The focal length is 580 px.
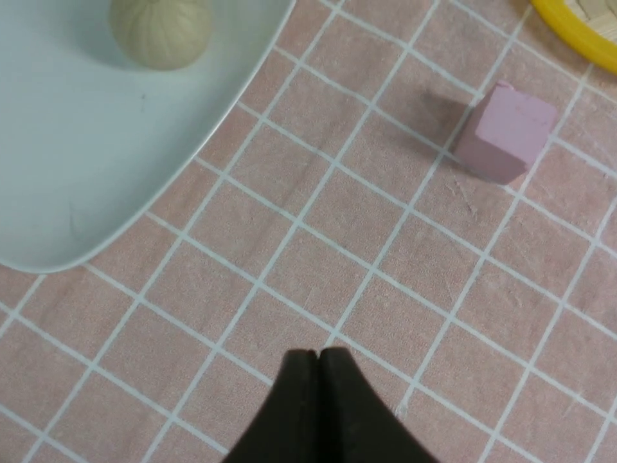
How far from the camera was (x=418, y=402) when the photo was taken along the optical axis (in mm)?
308

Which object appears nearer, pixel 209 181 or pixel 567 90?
pixel 209 181

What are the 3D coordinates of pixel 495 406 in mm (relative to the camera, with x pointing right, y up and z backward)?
(98, -92, -310)

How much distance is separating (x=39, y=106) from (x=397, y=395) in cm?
25.1

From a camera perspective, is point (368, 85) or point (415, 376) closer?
point (415, 376)

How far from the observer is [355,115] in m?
0.34

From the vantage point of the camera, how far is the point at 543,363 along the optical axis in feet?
1.04

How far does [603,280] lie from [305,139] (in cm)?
18.3

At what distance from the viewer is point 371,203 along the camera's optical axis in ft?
1.08

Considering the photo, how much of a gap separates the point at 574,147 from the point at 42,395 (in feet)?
1.06

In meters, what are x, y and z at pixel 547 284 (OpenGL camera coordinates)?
(0.132, -0.029, -0.327)

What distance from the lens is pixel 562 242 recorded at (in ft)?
1.09

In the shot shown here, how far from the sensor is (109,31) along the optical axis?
33.3 cm

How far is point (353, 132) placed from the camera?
33.6cm

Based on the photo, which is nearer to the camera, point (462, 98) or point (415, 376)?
point (415, 376)

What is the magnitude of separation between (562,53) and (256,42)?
7.21 inches

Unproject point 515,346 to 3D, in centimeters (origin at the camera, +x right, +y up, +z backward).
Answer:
(11.2, -6.2, -31.8)

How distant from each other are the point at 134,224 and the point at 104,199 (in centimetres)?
2.0

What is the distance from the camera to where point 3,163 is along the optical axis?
1.030 feet

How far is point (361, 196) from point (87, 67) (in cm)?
17.1

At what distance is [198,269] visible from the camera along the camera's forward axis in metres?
0.31
